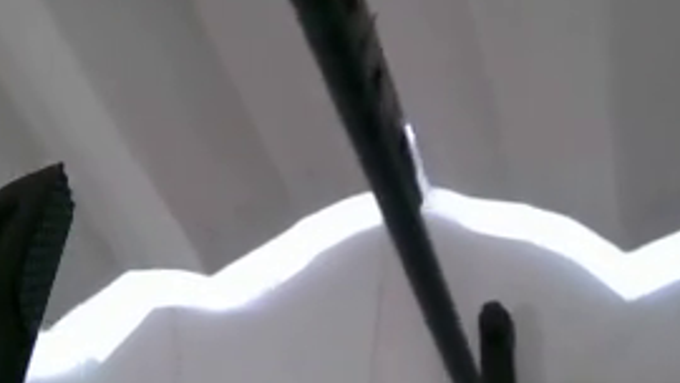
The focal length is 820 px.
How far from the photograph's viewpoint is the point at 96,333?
1.041 meters

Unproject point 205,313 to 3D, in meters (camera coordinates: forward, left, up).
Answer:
(1.024, 0.171, -0.155)

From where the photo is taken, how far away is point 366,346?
95.0cm

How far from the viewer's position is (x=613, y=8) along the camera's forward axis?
2.271ft

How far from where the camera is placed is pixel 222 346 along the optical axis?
992 mm

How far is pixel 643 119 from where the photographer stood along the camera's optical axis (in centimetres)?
78.6

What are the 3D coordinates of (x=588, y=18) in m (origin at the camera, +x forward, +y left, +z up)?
(0.706, -0.210, 0.146)

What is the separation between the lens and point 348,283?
100.8 cm

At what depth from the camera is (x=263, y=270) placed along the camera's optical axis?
104.6 centimetres

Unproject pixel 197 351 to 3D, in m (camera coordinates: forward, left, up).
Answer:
(0.995, 0.175, -0.197)

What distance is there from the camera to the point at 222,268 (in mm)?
1052

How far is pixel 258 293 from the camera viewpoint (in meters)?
1.026
